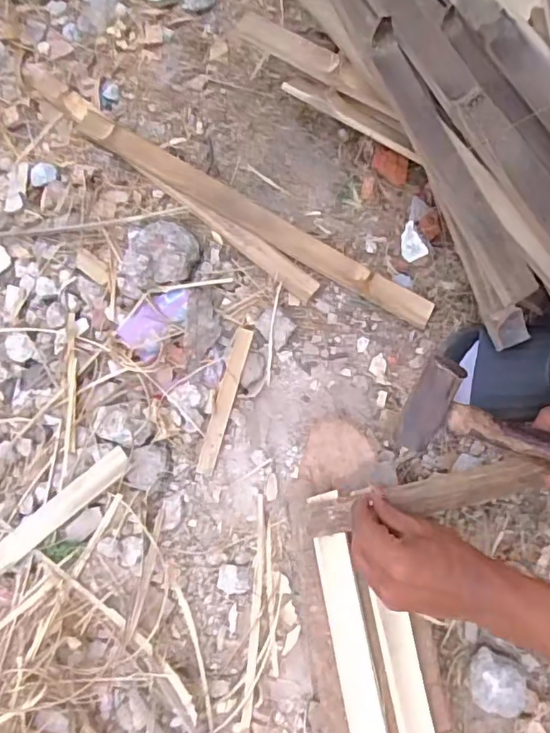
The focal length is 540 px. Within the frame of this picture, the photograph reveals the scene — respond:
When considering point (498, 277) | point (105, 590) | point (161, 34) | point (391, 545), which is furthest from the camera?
point (161, 34)

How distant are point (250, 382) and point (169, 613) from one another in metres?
0.249

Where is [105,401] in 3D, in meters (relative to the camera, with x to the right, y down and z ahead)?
(-0.183, 0.040, 0.612)

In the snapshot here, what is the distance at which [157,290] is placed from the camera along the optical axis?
64.7cm

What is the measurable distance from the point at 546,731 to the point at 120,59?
91.2cm

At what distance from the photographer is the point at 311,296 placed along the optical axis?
0.621 metres

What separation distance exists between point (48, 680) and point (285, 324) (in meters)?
0.416

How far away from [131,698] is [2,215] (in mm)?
570

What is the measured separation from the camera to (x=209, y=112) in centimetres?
71.5

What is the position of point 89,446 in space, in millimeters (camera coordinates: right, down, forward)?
(-197, 88, 600)

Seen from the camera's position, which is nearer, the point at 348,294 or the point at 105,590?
the point at 105,590

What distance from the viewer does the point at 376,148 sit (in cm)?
62.5

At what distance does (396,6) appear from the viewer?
0.539m

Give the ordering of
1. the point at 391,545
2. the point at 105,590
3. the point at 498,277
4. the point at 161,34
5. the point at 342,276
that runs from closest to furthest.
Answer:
the point at 391,545 → the point at 498,277 → the point at 105,590 → the point at 342,276 → the point at 161,34

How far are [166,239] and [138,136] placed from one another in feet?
0.521

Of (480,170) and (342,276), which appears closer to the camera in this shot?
(480,170)

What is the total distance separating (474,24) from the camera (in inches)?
20.96

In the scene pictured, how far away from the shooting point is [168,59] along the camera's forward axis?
74.4 centimetres

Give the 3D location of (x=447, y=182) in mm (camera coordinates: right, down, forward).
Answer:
(168, -177, 510)

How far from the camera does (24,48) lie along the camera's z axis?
0.774 m

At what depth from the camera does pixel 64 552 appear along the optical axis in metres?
0.563

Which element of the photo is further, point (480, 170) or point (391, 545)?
point (480, 170)

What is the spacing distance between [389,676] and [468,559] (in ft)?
0.476
